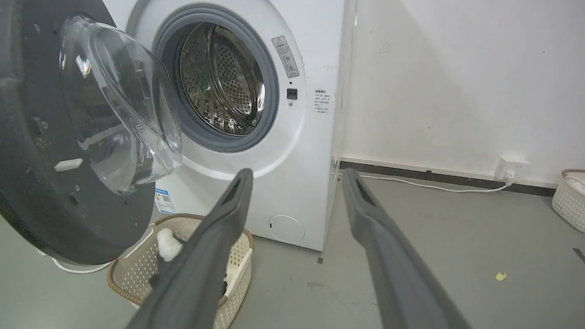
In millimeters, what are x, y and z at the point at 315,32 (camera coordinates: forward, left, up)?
(399, -45, 229)

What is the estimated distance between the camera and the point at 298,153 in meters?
0.525

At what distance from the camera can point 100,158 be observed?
29.4cm

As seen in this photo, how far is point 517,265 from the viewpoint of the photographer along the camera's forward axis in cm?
62.7

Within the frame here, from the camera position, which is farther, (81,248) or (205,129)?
(205,129)

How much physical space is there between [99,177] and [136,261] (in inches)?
14.71

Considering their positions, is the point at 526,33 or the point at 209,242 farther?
the point at 526,33

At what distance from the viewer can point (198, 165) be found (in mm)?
660

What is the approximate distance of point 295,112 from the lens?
0.500 metres

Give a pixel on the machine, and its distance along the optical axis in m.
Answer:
(297, 174), 0.553 m

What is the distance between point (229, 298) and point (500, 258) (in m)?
0.791

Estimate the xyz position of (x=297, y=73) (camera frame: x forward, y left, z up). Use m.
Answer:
(0.459, -0.015, 0.179)

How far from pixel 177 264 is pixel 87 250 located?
29.8cm

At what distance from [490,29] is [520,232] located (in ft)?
2.284

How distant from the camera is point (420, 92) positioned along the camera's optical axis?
0.865 m

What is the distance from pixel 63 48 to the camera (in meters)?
0.261

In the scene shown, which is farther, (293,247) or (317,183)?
(293,247)

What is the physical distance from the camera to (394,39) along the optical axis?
0.809 meters
